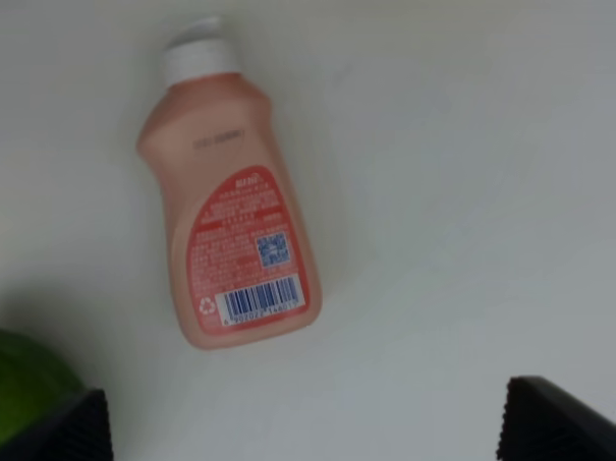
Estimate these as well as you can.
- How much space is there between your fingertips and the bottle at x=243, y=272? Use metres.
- It's 0.093 metres.
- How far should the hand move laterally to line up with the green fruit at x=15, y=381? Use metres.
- Best guess: 0.090 metres to the left.
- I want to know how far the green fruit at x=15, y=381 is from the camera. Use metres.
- Maybe 0.194 metres.
